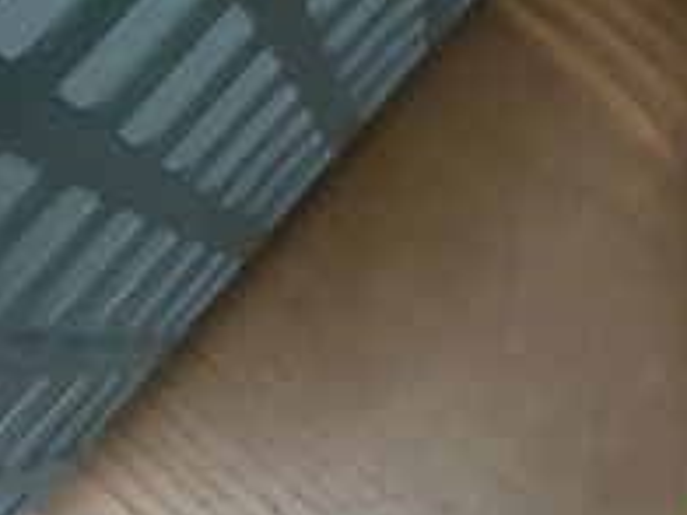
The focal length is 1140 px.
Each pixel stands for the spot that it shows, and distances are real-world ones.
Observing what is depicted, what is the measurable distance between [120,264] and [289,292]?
4.93 inches

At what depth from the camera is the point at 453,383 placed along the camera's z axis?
333mm

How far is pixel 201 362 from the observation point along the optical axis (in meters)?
0.347

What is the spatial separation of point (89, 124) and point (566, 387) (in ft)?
0.631

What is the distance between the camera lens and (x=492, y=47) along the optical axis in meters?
0.347

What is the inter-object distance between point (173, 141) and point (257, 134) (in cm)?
3.3

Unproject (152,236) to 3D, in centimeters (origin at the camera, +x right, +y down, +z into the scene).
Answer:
(-3.4, -0.3, 22.6)

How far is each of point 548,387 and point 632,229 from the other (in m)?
0.053

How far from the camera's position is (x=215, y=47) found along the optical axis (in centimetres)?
18.5

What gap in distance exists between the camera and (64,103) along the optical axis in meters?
0.160

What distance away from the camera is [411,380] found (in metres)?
0.335

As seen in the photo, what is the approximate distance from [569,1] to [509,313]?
9.7cm

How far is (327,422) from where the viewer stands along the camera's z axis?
1.108ft

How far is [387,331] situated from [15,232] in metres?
0.173

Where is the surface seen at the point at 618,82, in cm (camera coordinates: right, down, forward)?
(8.3, -5.3, 33.8)

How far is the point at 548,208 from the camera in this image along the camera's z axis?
336mm

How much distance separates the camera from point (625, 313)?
1.072 feet

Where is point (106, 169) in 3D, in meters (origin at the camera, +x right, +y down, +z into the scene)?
(-0.034, -0.013, 0.187)
